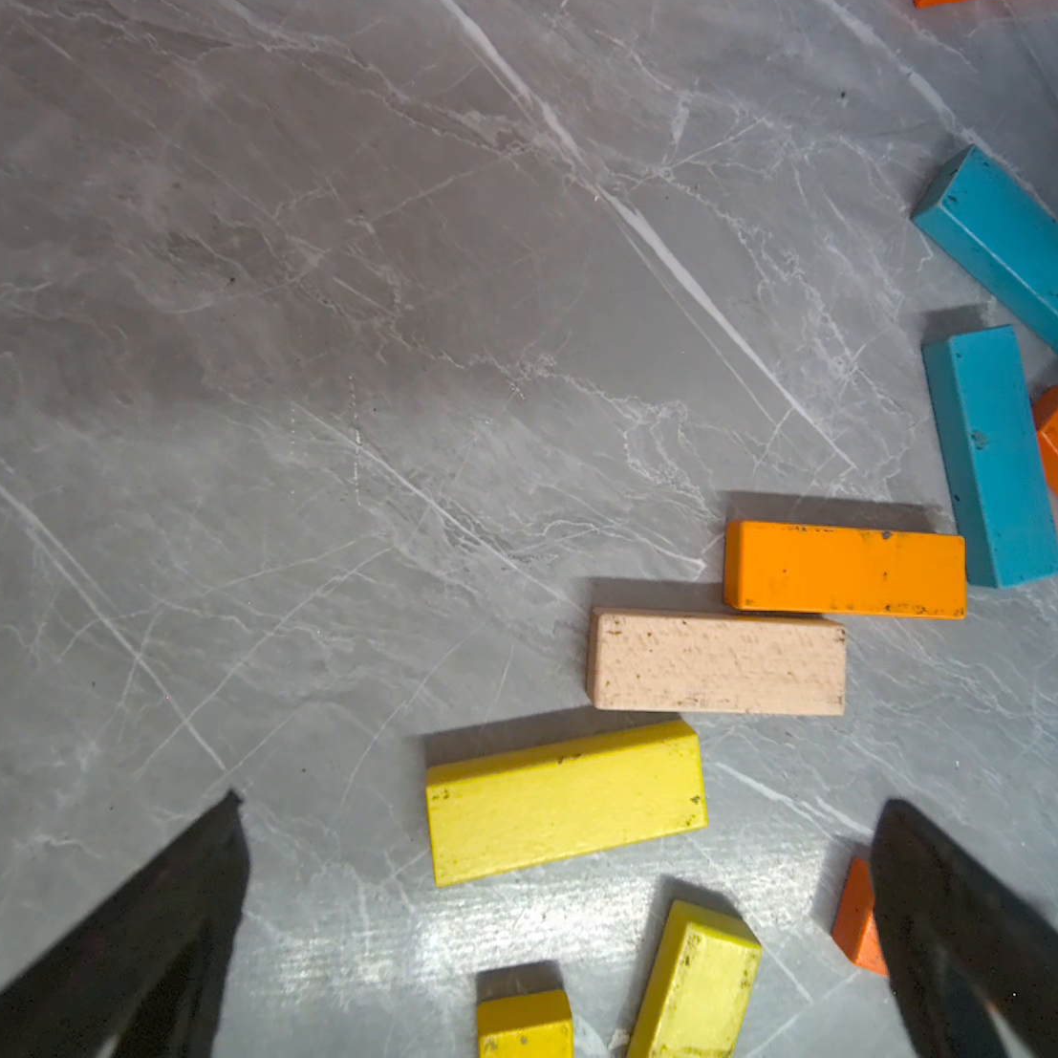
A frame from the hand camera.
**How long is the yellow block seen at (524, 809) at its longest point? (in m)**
0.086 metres.

